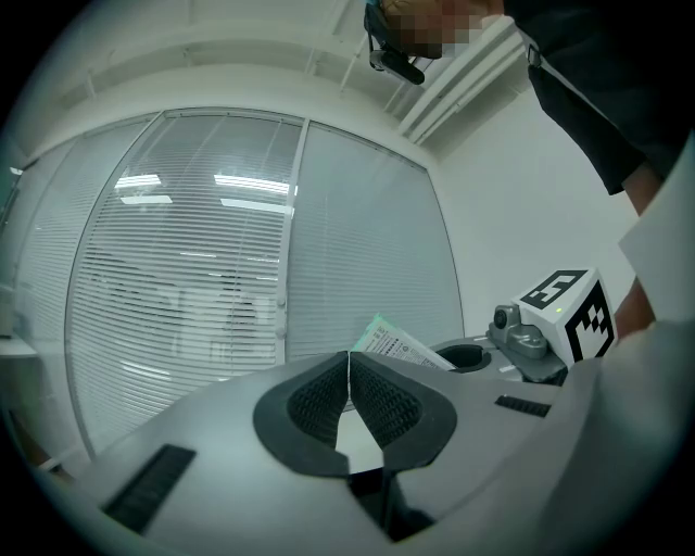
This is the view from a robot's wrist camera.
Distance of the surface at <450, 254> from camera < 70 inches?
yes
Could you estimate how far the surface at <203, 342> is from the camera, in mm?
Somewhere near 416 millimeters.
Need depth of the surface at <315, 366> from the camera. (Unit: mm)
Around 85 millimeters.
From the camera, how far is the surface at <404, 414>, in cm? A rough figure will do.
6 centimeters or so.
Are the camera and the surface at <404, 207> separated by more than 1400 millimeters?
no
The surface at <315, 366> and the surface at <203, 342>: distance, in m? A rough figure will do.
roughly 0.59 meters
